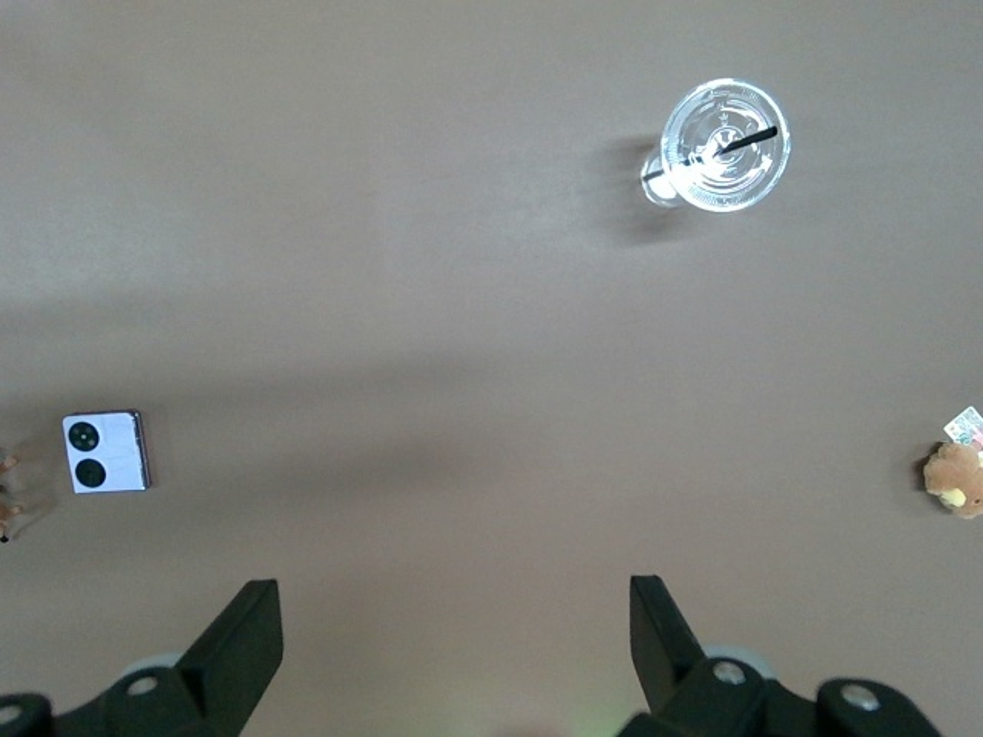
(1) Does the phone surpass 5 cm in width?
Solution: yes
